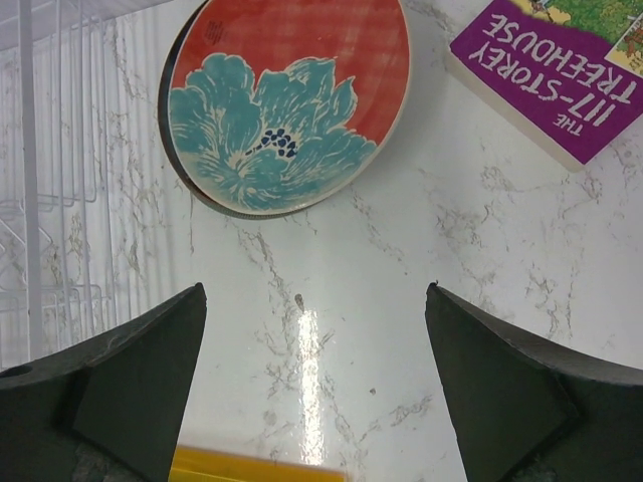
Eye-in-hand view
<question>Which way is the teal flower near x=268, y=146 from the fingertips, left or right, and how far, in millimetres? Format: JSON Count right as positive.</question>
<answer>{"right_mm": -39}</answer>
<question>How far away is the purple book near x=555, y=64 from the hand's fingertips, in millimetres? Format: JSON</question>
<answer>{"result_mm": 252}</answer>
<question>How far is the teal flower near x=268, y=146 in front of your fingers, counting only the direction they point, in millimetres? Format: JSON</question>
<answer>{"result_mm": 192}</answer>
